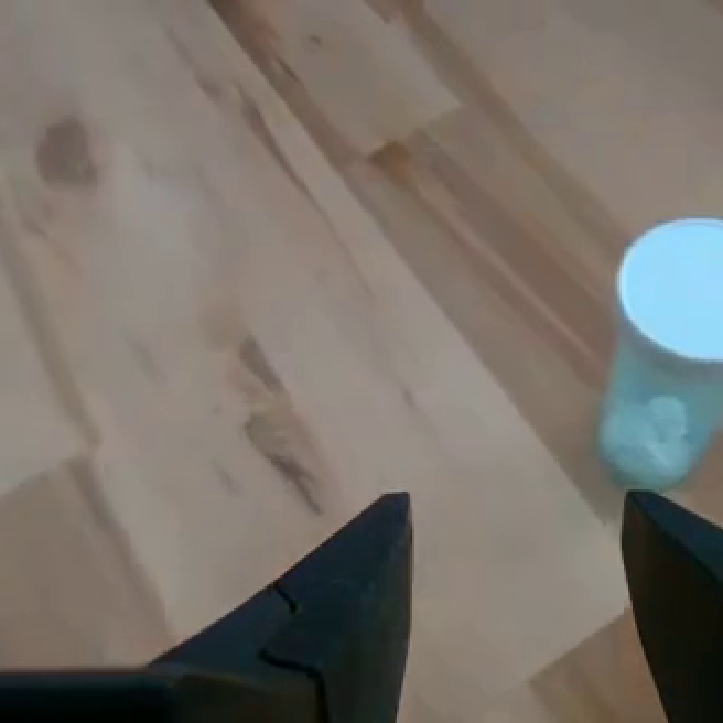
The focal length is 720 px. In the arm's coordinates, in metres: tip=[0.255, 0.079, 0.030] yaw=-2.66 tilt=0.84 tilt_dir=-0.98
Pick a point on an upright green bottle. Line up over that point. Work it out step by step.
Upright green bottle: pixel (691, 349)
Where the gripper would land: (538, 586)
Gap right in the image ≈ 0.025 m
Gap up in the image ≈ 0.021 m
Image right, in the arm's axes = (cos(yaw), sin(yaw)) = (cos(-2.66), sin(-2.66)) = (-0.886, -0.463)
Image up, in the arm's axes = (-sin(yaw), cos(yaw)) = (0.463, -0.886)
Move = gap right × image right + gap up × image up = 0.025 × (-0.886, -0.463) + 0.021 × (0.463, -0.886) = (-0.012, -0.030) m
New position = tip + move = (0.255, 0.079) + (-0.012, -0.030) = (0.243, 0.049) m
Length of the move = √((-0.012)² + (-0.030)²) = 0.032 m
Lined up already (within 0.02 m)? 0.032 ≥ 0.02, so no
